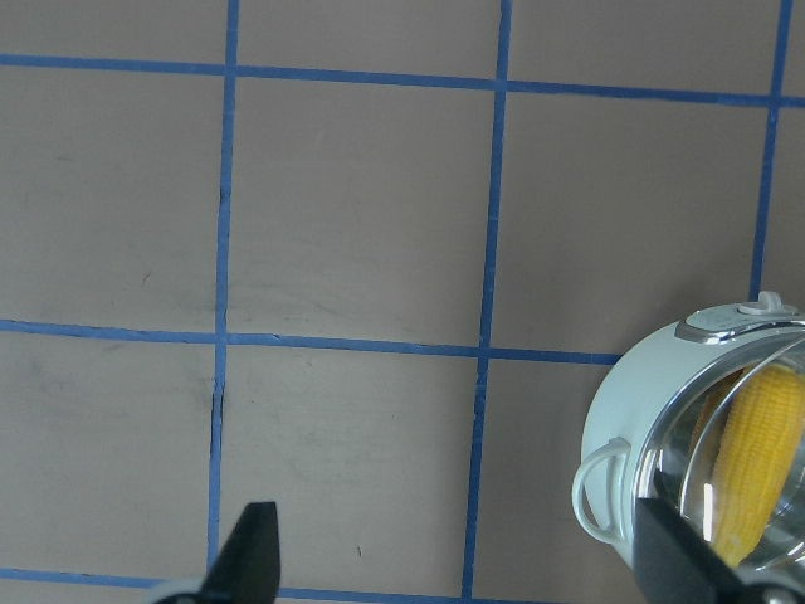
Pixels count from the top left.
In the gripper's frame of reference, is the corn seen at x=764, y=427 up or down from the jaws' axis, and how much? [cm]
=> In the gripper's frame, the vertical correction needed to align with the corn seen at x=764, y=427 is 6.5 cm down.
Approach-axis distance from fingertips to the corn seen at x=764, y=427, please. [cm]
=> Along the gripper's pointing direction, the corn seen at x=764, y=427 lies ahead of the fingertips by 27.3 cm.
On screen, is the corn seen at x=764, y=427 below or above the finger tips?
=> In the shot, the corn seen at x=764, y=427 is above the finger tips.
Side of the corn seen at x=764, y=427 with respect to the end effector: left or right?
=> To grasp the corn seen at x=764, y=427, the jaws have to slide right.
